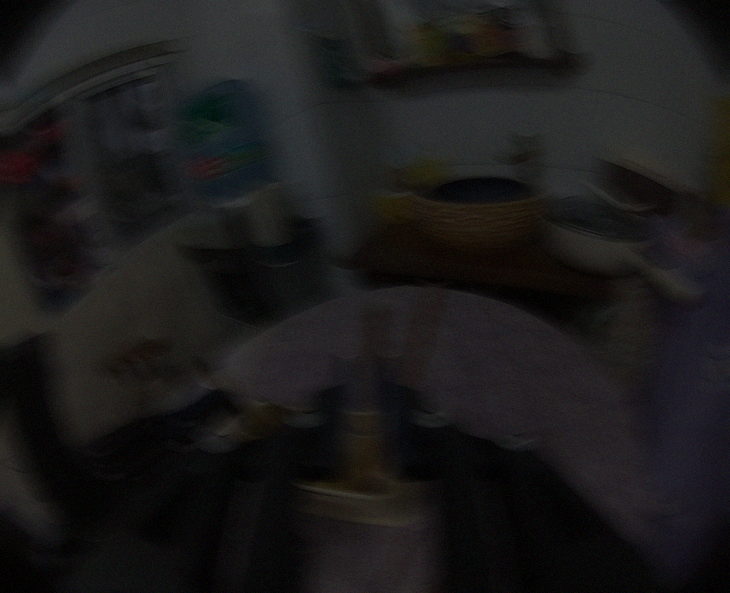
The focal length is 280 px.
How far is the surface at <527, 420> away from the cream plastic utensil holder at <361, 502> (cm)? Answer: 25.2
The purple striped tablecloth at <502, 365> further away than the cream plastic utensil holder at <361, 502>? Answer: Yes.
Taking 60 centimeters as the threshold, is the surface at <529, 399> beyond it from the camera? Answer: No.
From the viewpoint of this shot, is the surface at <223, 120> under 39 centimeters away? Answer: No.
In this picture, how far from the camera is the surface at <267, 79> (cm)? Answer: 65.7
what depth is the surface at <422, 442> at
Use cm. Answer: 6.9
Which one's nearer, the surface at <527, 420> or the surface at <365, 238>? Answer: surface at <527, 420>
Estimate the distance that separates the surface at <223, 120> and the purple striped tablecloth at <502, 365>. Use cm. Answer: 89.9
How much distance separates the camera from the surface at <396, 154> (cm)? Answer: 102.3
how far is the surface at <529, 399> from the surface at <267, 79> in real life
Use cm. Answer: 104.4
